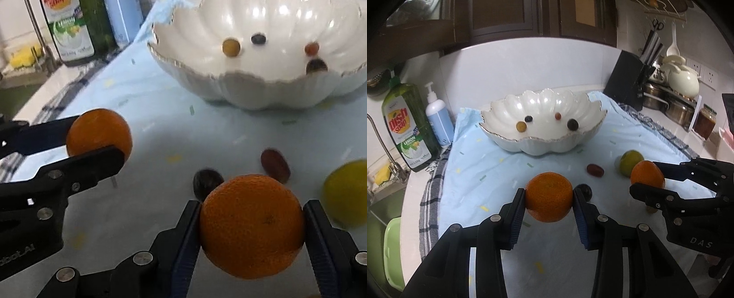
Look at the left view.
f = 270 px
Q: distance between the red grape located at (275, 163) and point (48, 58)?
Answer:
Just about 19.9 in.
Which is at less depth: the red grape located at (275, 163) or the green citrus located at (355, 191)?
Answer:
Looks like the green citrus.
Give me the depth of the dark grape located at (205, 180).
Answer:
7.9 in.
